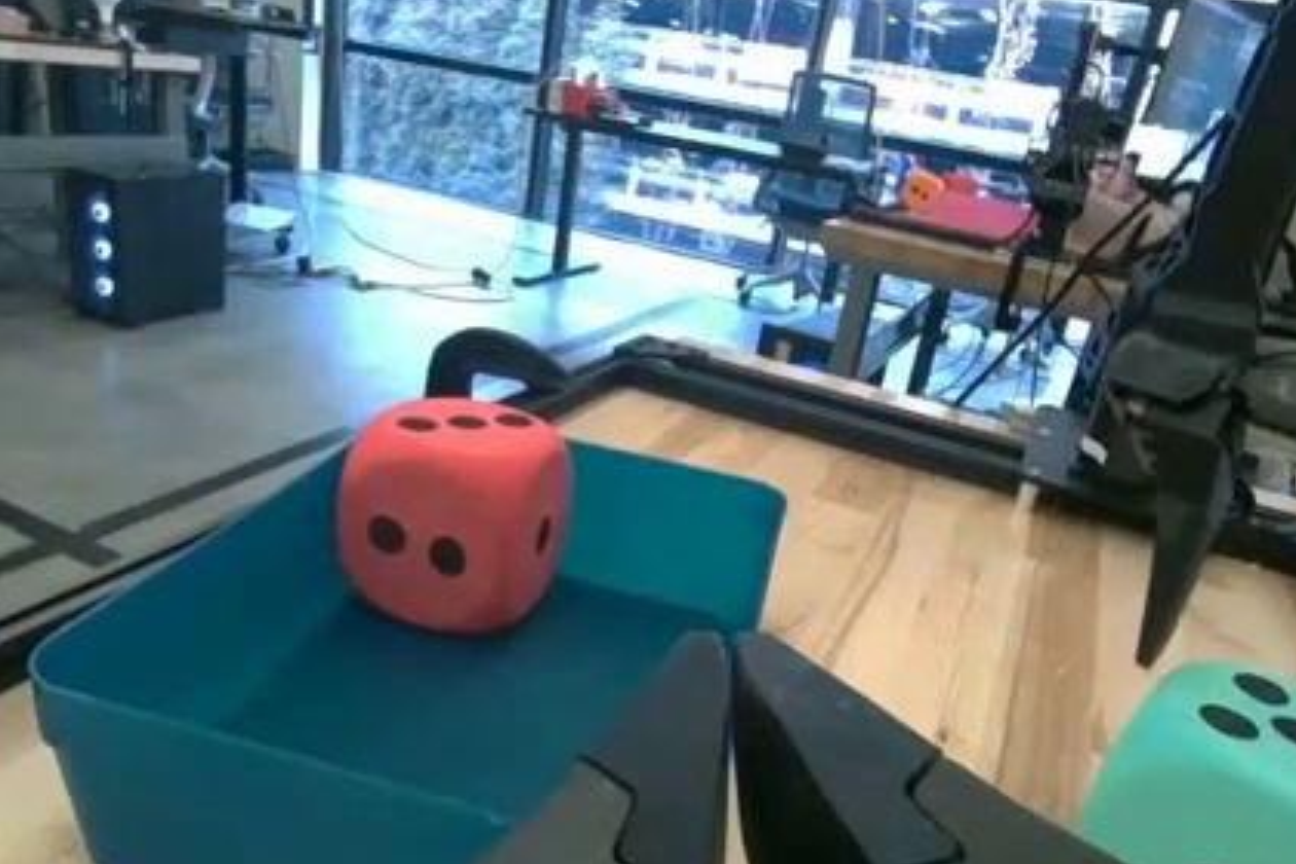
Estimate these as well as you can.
**Estimate the red die at (x=458, y=470)'s real width, not how big it looks in the image.
1) 176 mm
2) 97 mm
3) 53 mm**
2

**What's the range from the camera to the turquoise die at (x=1260, y=782)?
1) 279 mm
2) 494 mm
3) 157 mm
4) 89 mm**
1

**Please compute the straight-line distance between the turquoise die at (x=1260, y=782) and the red die at (x=458, y=470).
1) 286 mm
2) 503 mm**
1

